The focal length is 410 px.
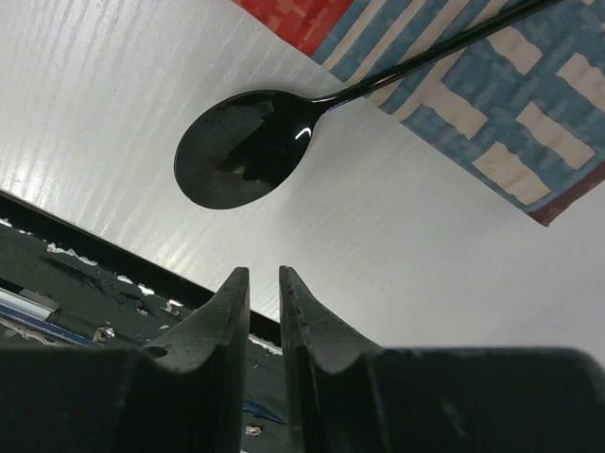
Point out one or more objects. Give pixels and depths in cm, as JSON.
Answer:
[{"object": "black spoon", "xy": [242, 161], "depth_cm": 14.8}]

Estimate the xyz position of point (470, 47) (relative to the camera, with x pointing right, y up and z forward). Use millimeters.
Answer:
(55, 59, 138)

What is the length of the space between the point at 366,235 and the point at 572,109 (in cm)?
9.1

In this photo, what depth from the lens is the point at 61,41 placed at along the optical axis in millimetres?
138

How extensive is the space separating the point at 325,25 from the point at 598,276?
0.19m

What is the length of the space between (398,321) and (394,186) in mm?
87

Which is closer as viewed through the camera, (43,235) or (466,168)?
(466,168)

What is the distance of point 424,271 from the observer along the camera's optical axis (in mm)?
210

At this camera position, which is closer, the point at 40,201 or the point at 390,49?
the point at 390,49

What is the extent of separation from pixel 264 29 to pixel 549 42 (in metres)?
0.09

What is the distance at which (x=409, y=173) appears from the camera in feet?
0.58

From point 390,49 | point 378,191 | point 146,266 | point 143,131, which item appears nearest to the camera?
point 390,49

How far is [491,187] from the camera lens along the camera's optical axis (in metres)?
0.17

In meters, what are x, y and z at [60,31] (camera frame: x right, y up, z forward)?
(-0.085, 0.069, 0.137)

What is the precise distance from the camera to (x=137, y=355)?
0.04 m

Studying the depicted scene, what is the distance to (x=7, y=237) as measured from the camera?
0.611 ft

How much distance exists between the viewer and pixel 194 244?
19.4 cm

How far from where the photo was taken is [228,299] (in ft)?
0.35
